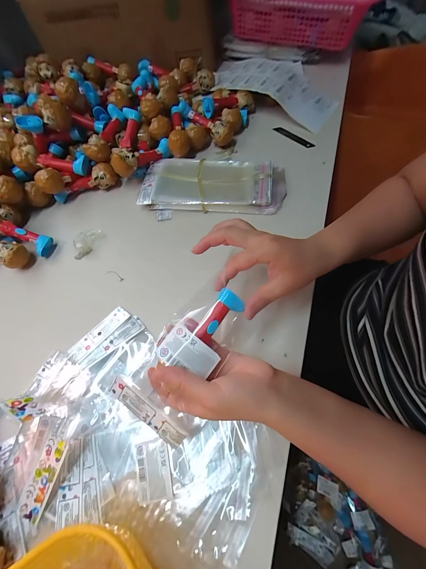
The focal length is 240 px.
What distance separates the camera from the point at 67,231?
44.1cm

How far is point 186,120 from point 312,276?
0.46m

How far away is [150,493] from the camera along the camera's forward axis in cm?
26.7

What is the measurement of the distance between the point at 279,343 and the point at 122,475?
9.87 inches

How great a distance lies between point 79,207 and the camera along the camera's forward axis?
18.31 inches

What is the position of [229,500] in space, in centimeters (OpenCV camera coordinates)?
(1.9, 23.6, 26.0)

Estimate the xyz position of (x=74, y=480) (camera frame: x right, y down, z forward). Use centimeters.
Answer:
(-16.2, 23.0, 27.7)

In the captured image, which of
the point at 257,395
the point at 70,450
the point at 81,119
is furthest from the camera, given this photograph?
the point at 81,119

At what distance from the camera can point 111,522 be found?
0.26 m

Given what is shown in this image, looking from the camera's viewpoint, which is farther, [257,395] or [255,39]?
[255,39]

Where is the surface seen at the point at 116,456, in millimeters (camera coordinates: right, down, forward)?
(-117, 208, 287)

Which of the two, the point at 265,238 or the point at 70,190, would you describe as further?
the point at 70,190

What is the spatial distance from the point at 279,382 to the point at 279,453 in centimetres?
11.1

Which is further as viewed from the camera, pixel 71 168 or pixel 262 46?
pixel 262 46

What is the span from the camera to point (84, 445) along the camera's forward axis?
291mm

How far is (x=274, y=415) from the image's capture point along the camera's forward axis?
0.712ft

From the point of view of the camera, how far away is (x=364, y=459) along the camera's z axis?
0.21 meters

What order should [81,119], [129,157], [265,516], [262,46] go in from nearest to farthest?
[265,516], [129,157], [81,119], [262,46]

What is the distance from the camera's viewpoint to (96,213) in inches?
17.86

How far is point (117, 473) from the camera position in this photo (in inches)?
11.04

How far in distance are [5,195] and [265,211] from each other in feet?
1.50

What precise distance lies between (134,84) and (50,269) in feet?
1.48

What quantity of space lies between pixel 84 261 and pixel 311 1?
757mm
